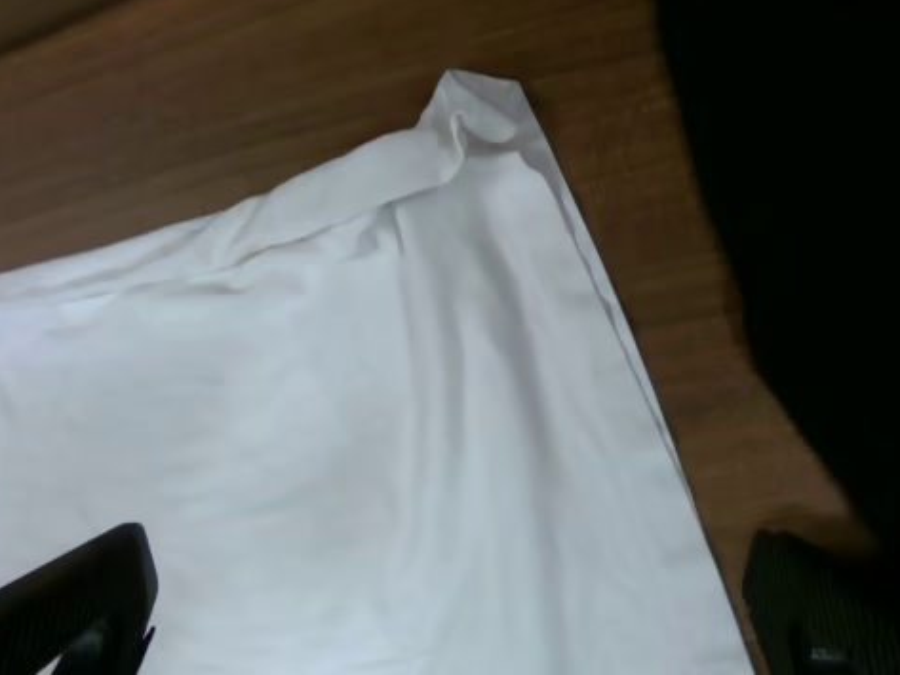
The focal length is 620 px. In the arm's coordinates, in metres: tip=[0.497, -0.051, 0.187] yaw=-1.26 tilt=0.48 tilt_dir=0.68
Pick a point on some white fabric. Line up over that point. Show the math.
White fabric: at (322, 381)
Going straight down, the gripper lands at: (542, 414)
Offset right in the picture ≈ -0.111 m
Offset up in the picture ≈ 0.014 m
Picture right, in the arm's axes = (cos(yaw), sin(yaw)) = (cos(-1.26), sin(-1.26)) = (0.306, -0.952)
Picture up, in the arm's axes = (-sin(yaw), cos(yaw)) = (0.952, 0.306)
Move = offset right × picture right + offset up × picture up = -0.111 × (0.306, -0.952) + 0.014 × (0.952, 0.306) = (-0.021, 0.110) m
New position = tip + move = (0.497, -0.051) + (-0.021, 0.110) = (0.476, 0.059) m
Distance to move = √((-0.021)² + 0.110²) = 0.112 m
Lined up before the move (within 0.02 m)? 0.112 ≥ 0.02, so no
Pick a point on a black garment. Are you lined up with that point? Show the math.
Black garment: at (876, 105)
Going straight down, the gripper lands at: (542, 414)
Offset right in the picture ≈ 0.138 m
Offset up in the picture ≈ 0.132 m
Picture right, in the arm's axes = (cos(yaw), sin(yaw)) = (cos(-1.26), sin(-1.26)) = (0.306, -0.952)
Picture up, in the arm's axes = (-sin(yaw), cos(yaw)) = (0.952, 0.306)
Move = offset right × picture right + offset up × picture up = 0.138 × (0.306, -0.952) + 0.132 × (0.952, 0.306) = (0.168, -0.091) m
New position = tip + move = (0.497, -0.051) + (0.168, -0.091) = (0.665, -0.142) m
Distance to move = √(0.168² + (-0.091)²) = 0.191 m
Lined up (within 0.02 m)? 0.191 ≥ 0.02, so no
